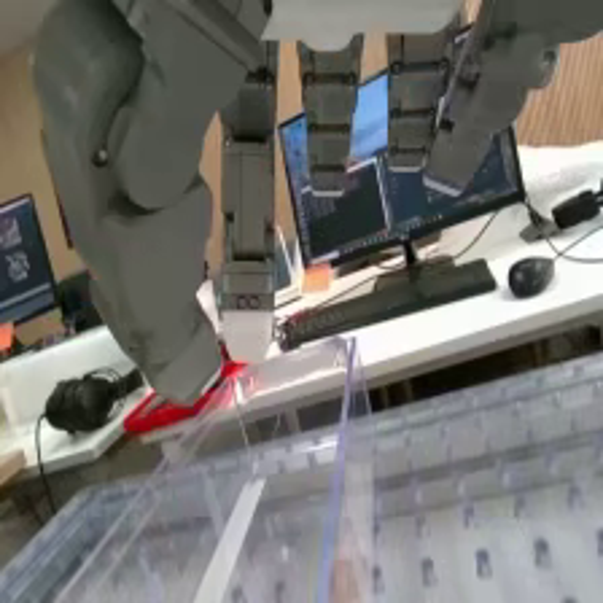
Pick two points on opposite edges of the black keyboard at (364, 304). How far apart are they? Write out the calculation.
Actual size ~ 45.8 cm
Edge pixels: (284, 327), (488, 269)
Size in the image = sqrt((488 - 284)**2 + (327 - 269)**2) = 212 px
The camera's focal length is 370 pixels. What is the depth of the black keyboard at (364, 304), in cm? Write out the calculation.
Depth = focal length * actual size / size in the image = 370 * 45.8 / 212 = 79.9 cm
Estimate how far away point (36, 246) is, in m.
1.312
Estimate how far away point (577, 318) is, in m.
0.530
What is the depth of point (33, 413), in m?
1.089
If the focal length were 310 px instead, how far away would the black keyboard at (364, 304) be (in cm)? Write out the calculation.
Depth = focal length * actual size / size in the image = 310 * 45.8 / 212 = 67.0 cm
